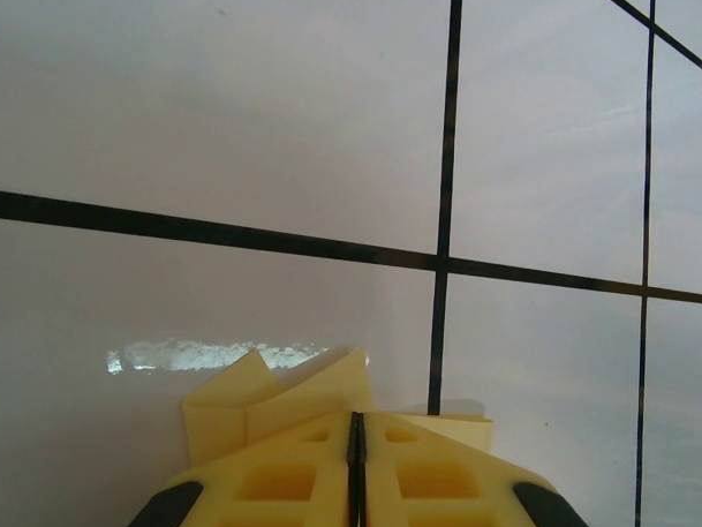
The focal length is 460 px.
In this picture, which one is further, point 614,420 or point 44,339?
point 614,420

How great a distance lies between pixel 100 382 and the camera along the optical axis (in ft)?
0.24

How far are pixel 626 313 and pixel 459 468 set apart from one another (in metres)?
0.12

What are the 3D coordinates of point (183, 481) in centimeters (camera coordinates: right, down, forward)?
(-2.4, 3.1, 6.5)

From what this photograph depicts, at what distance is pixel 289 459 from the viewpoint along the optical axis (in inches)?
2.80

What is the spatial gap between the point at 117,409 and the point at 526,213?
0.11 meters

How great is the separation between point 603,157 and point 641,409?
0.296 feet

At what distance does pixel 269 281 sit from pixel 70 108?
1.69 inches

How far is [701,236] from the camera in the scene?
0.625ft

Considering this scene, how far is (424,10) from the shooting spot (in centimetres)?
11.0

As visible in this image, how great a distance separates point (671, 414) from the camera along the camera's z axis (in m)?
0.17

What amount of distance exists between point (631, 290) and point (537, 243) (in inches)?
2.13

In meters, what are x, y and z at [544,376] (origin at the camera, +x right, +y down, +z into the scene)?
(0.056, 0.033, 0.132)

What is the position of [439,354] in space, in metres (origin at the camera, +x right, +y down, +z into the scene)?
(0.021, 0.022, 0.110)

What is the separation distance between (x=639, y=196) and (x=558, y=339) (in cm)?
6.8

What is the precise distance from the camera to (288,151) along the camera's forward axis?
9.0cm

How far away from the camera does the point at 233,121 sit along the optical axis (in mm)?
85

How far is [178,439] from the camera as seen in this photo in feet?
0.26

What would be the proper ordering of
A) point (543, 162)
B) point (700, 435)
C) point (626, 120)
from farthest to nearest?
1. point (700, 435)
2. point (626, 120)
3. point (543, 162)

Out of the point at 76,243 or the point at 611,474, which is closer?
the point at 76,243

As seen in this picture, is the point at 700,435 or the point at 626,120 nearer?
the point at 626,120

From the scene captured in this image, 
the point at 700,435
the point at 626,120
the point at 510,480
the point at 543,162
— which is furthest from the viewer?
the point at 700,435

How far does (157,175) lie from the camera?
0.08 metres
